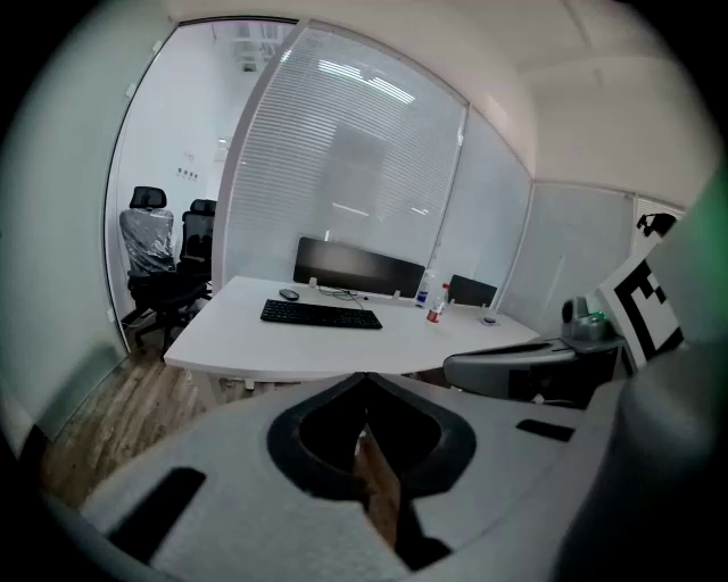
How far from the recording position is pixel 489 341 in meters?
0.815

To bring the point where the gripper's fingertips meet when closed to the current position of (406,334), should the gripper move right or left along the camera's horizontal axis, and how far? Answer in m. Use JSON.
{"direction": "right", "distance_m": 0.164}

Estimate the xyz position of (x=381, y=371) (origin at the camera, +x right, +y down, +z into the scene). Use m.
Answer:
(0.046, 0.224, 0.446)

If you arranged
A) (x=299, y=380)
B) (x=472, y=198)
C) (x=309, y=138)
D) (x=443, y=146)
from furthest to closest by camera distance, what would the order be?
(x=472, y=198), (x=443, y=146), (x=309, y=138), (x=299, y=380)

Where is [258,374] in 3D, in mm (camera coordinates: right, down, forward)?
(-240, 191, 329)

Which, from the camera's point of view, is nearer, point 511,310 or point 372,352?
point 372,352

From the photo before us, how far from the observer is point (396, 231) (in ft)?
3.250

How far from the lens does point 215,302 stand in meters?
0.494

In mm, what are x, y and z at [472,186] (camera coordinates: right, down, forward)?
(822, -790, 1067)

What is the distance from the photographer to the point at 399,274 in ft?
3.467

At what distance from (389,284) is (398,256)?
7.40 inches

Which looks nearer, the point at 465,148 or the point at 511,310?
the point at 465,148

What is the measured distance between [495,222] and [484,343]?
3.808ft

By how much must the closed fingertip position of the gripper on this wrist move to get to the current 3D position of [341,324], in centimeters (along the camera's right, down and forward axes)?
(-9.0, 6.9, 48.9)

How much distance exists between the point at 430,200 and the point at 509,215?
1.053m

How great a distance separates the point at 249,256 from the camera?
29.98 inches

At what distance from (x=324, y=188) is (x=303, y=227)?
23.1cm

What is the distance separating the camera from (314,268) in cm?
86.3

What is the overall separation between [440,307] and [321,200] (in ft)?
2.587

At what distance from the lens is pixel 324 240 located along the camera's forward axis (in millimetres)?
871

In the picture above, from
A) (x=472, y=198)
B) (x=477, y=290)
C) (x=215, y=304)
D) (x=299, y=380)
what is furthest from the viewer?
(x=477, y=290)

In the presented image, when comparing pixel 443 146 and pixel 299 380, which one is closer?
pixel 299 380

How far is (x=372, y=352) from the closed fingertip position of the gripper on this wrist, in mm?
426

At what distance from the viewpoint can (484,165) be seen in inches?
40.96

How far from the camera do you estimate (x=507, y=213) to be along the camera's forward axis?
1300mm

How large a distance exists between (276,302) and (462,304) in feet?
4.748

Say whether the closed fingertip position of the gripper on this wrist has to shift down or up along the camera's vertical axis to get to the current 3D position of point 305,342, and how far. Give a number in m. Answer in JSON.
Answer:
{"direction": "down", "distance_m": 0.099}
